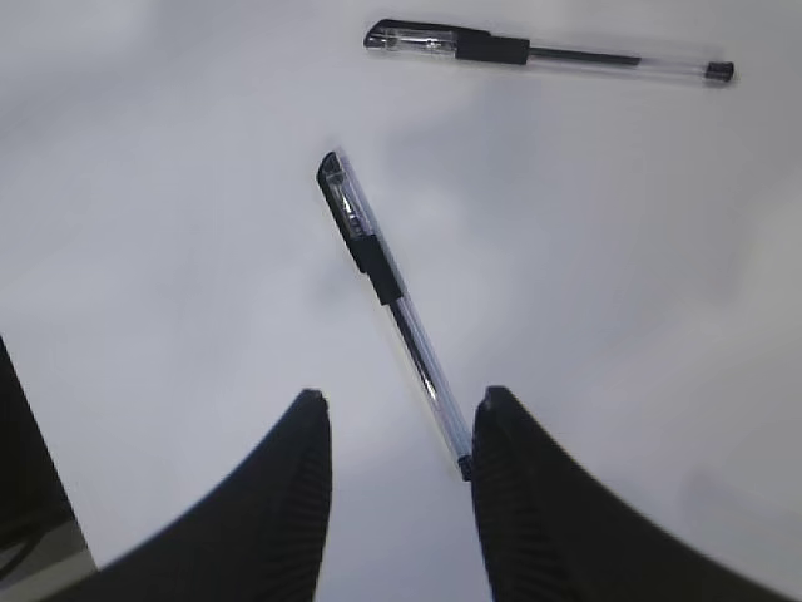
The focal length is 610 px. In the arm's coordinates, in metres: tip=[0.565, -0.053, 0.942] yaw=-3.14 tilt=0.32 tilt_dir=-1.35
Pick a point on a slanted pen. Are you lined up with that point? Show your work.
Slanted pen: at (391, 295)
Spot straight below the gripper: (415, 298)
Offset right in the picture ~ -0.011 m
Offset up in the picture ~ 0.002 m
Picture right, in the arm's axes = (cos(yaw), sin(yaw)) = (cos(-3.14), sin(-3.14)) = (-1.000, -0.002)
Picture up, in the arm's axes = (-sin(yaw), cos(yaw)) = (0.002, -1.000)
Move = offset right * picture right + offset up * picture up = -0.011 * (-1.000, -0.002) + 0.002 * (0.002, -1.000) = (0.011, -0.002) m
New position = tip + move = (0.565, -0.053) + (0.011, -0.002) = (0.576, -0.055) m
Distance to move = sqrt(0.011**2 + (-0.002)**2) = 0.011 m
Lined up (within 0.02 m)? 0.011 < 0.02, so yes
